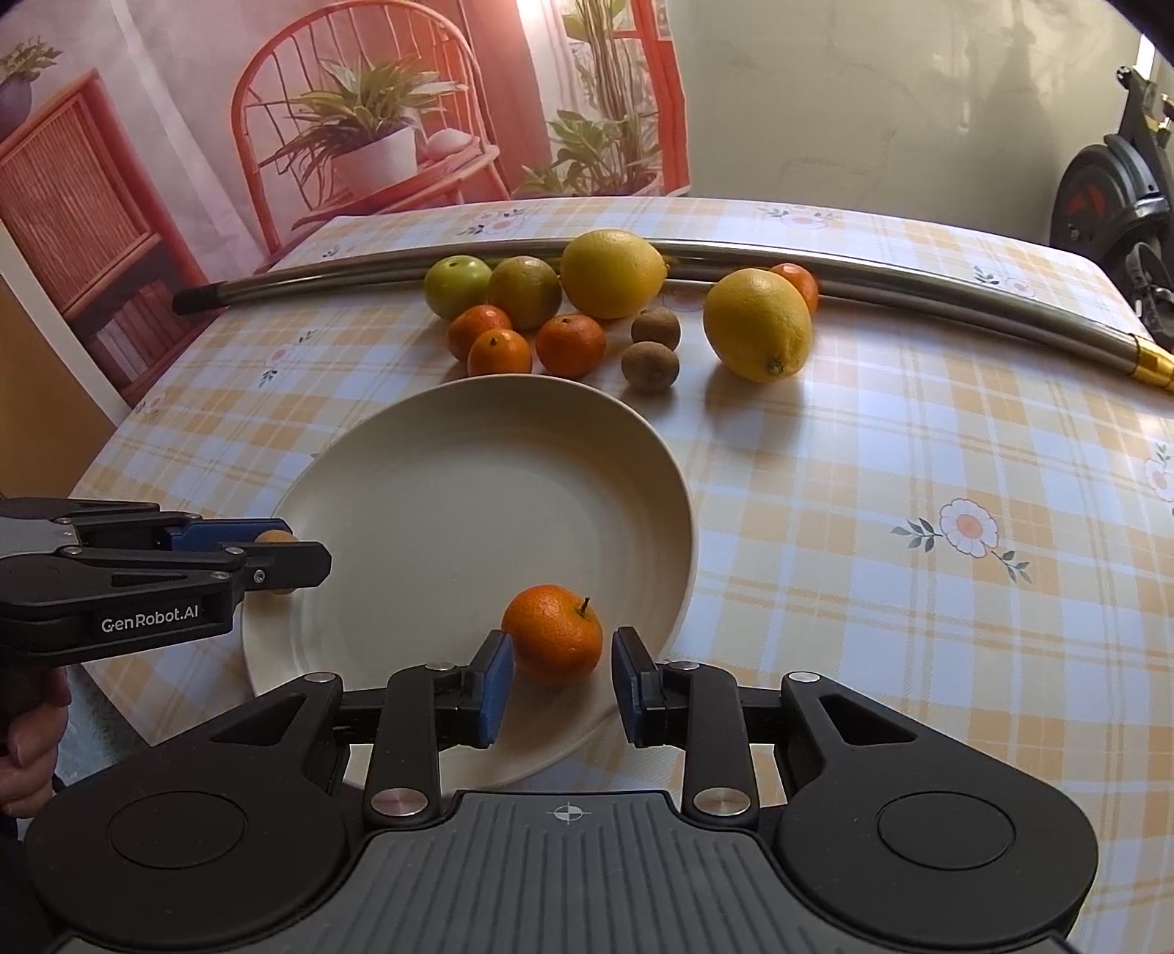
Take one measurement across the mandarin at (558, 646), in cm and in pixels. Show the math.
Physical span ≈ 3.3 cm
Edge pixels: (535, 586), (574, 685)
Span in the image = √((574 - 535)² + (685 - 586)²) = 106 px
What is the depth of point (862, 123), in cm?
91.2
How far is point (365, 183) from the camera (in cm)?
69.5
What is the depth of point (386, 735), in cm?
7.3
